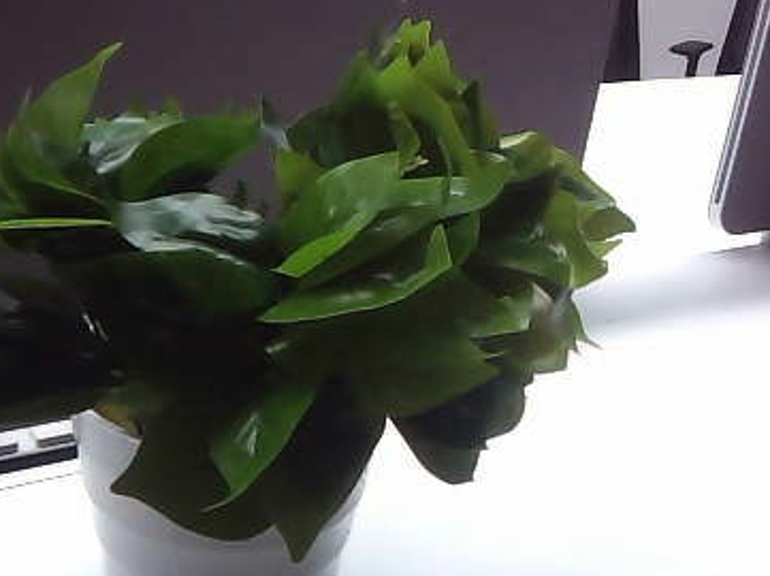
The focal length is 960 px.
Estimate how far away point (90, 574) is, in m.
0.53
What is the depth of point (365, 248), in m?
0.31
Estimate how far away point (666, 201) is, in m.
1.18
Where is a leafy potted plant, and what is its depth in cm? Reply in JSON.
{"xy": [239, 338], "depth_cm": 32.2}
